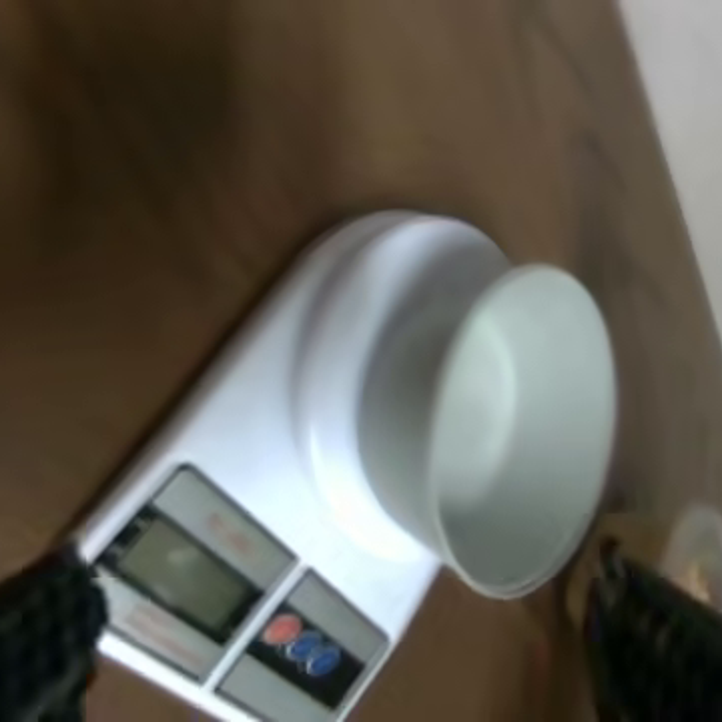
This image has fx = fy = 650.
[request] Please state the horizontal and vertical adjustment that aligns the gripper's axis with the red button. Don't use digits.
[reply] left two centimetres, down thirteen centimetres
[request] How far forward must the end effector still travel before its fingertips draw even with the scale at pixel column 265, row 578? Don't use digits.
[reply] eleven centimetres
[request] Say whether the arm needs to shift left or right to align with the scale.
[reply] left
